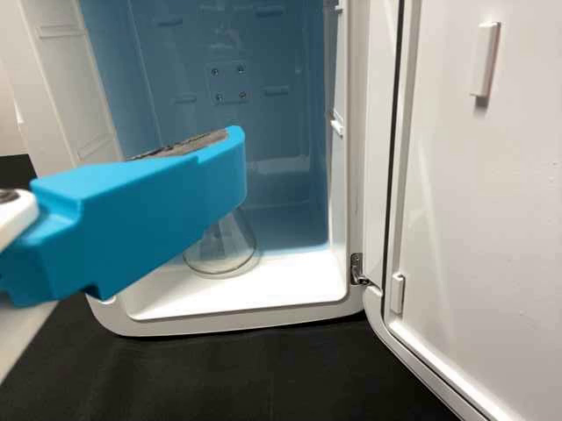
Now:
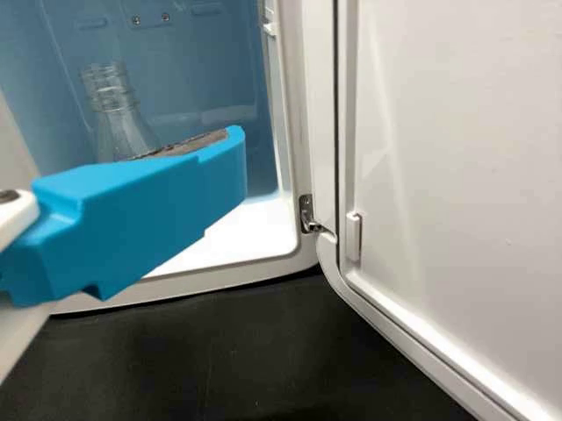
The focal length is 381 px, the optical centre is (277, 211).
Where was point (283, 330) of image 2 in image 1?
[332, 367]
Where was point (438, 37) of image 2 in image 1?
[470, 160]
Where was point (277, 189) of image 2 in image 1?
[327, 240]
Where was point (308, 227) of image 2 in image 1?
[357, 280]
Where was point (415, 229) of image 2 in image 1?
[450, 293]
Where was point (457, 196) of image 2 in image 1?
[483, 273]
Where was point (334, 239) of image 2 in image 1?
[379, 293]
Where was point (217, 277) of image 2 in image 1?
[276, 316]
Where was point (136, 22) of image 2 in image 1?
[219, 99]
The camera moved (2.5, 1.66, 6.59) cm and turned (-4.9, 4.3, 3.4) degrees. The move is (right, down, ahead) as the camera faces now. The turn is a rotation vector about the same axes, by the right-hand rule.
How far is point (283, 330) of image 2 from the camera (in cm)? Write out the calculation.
Match in image 1: (332, 367)
Lens distortion: small
Corrected for the turn = (332, 367) rotated by (4.9, -4.3, -3.4) degrees = (310, 326)
Disparity in x = 310 − 283 = 27 px
Pixels from centre = 310 − 277 = 33 px
Depth = (focal length × move right − pixels from centre × move ahead) / disparity = (381 × 2.5 − 33 × 6.59) / 27 = (952.5 − 217.47) / 27 = 735.03 / 27 = 27.2 cm
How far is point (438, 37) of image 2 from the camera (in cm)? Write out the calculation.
Match in image 1: (470, 160)
Lens distortion: small
Corrected for the turn = (470, 160) rotated by (4.9, -4.3, -3.4) degrees = (434, 118)
Disparity in y = 118 − 37 = 81 px
Pixels from centre = 118 − 211 = -93 px
Depth = (focal length × move down − pixels from centre × move ahead) / disparity = (381 × 1.66 − (-93) × 6.59) / 81 = (632.46 − (-612.87)) / 81 = 1245.33 / 81 = 15.4 cm
